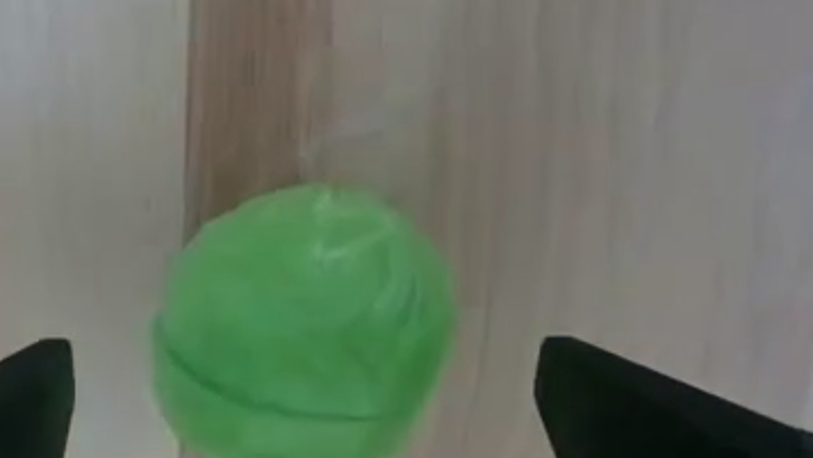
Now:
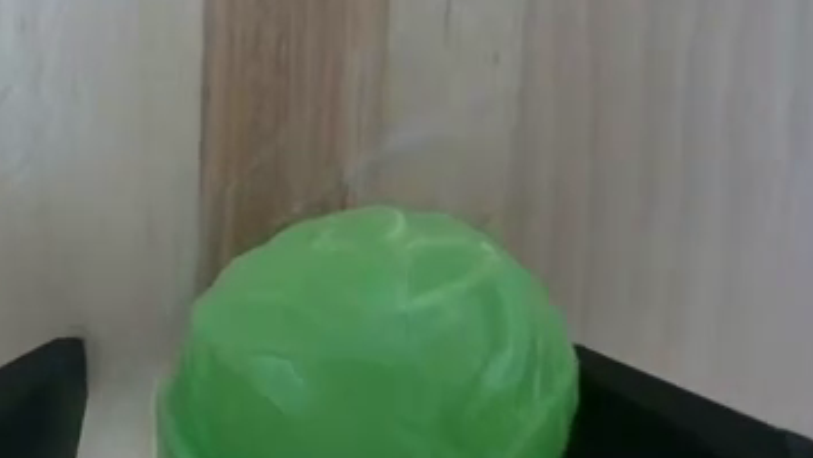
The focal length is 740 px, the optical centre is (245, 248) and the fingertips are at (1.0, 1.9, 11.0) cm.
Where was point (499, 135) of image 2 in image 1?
[420, 123]
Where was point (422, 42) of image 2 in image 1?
[358, 48]
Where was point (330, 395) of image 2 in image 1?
[264, 316]
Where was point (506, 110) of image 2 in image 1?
[425, 102]
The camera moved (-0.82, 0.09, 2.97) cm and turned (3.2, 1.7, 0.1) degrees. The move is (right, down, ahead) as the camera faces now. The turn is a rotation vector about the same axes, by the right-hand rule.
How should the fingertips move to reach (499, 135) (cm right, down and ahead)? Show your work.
Match in image 1: (420, 123)
Lens distortion: small
Corrected for the turn = (420, 123) rotated by (-3.2, -1.7, -0.1) degrees = (396, 166)
Disparity in x = 396 - 499 = -103 px
Pixels from centre = 396 - 245 = 151 px
Depth = (focal length × move right - pixels from centre × move ahead) / disparity = (740 × (-0.82) - 151 × 2.97) / (-103) = (-606.8 - 448.47) / (-103) = -1055.27 / (-103) = 10.2 cm
Right of the camera = (x - centre x) × depth / focal length = (499 - 245) × 10.2 / 740 = 3.5 cm
Down from the camera = (y - centre y) × depth / focal length = (135 - 248) × 10.2 / 740 = -1.6 cm
From the fingertips = (right, down, depth) - fingertips = (3.5, -1.6, 10.2) - (1.0, 1.9, 11.0) = (2.5, -3.5, -0.8) cm
Would closing now pinch that exact spot? no
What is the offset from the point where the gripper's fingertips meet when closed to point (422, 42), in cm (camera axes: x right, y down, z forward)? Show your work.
Match in image 1: (358, 48)
Lens distortion: small
Corrected for the turn = (358, 48) rotated by (-3.2, -1.7, -0.1) degrees = (334, 92)
Disparity in x = 334 - 422 = -88 px
Pixels from centre = 334 - 245 = 89 px
Depth = (focal length × move right - pixels from centre × move ahead) / disparity = (740 × (-0.82) - 89 × 2.97) / (-88) = (-606.8 - 264.33) / (-88) = -871.13 / (-88) = 9.9 cm
Right of the camera = (x - centre x) × depth / focal length = (422 - 245) × 9.9 / 740 = 2.4 cm
Down from the camera = (y - centre y) × depth / focal length = (42 - 248) × 9.9 / 740 = -2.8 cm
From the fingertips = (right, down, depth) - fingertips = (2.4, -2.8, 9.9) - (1.0, 1.9, 11.0) = (1.4, -4.7, -1.1) cm
Would closing now pinch that exact spot? no
